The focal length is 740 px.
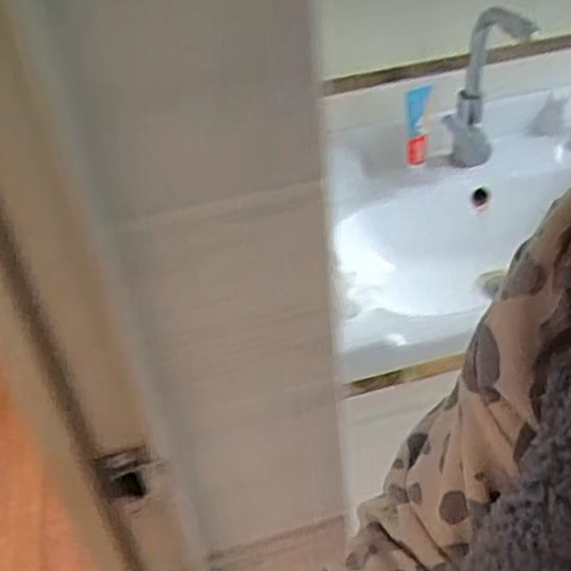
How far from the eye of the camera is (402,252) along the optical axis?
1.111 meters

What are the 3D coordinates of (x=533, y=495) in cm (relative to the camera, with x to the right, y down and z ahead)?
(7.9, 6.7, 23.2)

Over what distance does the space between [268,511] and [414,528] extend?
0.222m

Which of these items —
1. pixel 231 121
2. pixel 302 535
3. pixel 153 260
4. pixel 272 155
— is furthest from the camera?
pixel 302 535

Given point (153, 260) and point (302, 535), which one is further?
point (302, 535)

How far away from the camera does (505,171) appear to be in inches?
46.91

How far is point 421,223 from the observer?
113.9 centimetres

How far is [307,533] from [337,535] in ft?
0.095

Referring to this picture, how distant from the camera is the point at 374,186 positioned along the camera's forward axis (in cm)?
129.4

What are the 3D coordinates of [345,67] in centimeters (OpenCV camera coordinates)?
(8.6, -31.4, 106.6)

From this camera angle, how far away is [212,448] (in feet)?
1.637

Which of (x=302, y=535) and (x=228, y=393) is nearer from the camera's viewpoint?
(x=228, y=393)

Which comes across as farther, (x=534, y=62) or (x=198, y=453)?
(x=534, y=62)

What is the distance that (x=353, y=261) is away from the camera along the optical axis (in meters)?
1.039

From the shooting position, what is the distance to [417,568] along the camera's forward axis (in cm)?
35.2

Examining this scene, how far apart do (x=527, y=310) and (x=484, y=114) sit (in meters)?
0.996

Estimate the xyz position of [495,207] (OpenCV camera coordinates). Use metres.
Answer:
(0.341, -0.126, 1.194)

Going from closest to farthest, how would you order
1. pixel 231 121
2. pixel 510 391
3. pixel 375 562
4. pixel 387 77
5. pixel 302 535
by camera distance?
1. pixel 510 391
2. pixel 375 562
3. pixel 231 121
4. pixel 302 535
5. pixel 387 77

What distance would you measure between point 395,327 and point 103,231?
0.536m

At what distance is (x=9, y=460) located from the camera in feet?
5.396

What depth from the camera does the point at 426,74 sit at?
119.9cm

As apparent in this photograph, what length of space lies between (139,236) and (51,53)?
108mm
